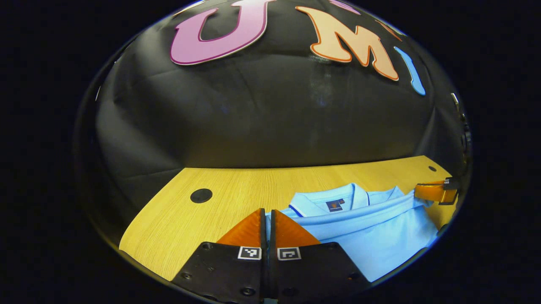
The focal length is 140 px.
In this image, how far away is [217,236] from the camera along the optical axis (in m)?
0.157

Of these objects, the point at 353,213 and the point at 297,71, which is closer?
the point at 353,213

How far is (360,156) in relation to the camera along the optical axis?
1.105 ft

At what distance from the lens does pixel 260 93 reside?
26.5 centimetres

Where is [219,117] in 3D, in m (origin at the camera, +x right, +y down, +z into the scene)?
(-0.119, -0.100, 0.289)

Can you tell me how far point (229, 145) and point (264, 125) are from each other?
0.104 m

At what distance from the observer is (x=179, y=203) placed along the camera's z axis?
22.2 cm

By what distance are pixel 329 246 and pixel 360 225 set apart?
0.138 metres

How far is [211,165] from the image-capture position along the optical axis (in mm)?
355

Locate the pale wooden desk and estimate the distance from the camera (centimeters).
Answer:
[237, 189], 27.8 centimeters

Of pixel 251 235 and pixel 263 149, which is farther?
pixel 263 149

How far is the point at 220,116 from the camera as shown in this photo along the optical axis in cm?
28.8

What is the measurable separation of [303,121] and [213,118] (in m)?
0.211

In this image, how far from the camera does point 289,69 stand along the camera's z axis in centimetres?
23.7

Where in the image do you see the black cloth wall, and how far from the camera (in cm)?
(270,114), 28.8 cm

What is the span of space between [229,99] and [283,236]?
29.8cm

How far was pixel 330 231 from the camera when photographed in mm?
147

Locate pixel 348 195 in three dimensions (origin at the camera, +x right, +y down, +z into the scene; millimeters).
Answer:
(156, 91, 229)

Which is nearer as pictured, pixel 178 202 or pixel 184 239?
pixel 184 239
